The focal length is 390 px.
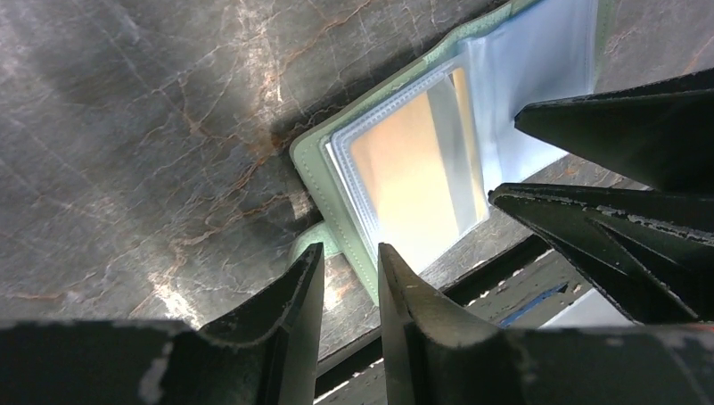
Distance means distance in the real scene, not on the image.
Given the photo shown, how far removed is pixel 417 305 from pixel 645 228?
0.10 metres

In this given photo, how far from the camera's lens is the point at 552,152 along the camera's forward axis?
218 mm

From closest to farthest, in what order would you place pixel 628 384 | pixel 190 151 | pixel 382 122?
1. pixel 628 384
2. pixel 190 151
3. pixel 382 122

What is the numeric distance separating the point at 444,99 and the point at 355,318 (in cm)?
12.3

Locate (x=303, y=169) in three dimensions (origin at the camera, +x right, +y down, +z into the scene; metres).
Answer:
(-0.019, -0.011, 0.136)

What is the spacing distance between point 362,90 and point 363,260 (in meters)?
0.08

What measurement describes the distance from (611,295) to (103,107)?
0.19 metres

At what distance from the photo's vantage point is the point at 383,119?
0.14m

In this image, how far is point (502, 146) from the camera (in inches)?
7.39

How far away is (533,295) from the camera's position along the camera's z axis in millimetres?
326

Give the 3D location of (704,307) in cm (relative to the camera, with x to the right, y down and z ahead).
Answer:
(12.0, 3.6, 13.3)

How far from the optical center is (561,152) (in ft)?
0.74

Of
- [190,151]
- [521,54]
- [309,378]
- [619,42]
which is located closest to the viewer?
[309,378]

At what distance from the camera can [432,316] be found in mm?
80

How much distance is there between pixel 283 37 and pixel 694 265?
0.520 feet

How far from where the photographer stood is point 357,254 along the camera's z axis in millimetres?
172

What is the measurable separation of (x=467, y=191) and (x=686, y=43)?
0.627 feet

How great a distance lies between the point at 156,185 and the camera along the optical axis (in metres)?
0.12

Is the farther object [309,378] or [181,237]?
[181,237]

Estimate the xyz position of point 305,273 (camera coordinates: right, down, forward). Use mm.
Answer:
(-15, 20, 109)

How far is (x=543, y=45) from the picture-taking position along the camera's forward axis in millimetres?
167

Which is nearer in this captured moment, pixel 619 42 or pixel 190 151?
pixel 190 151
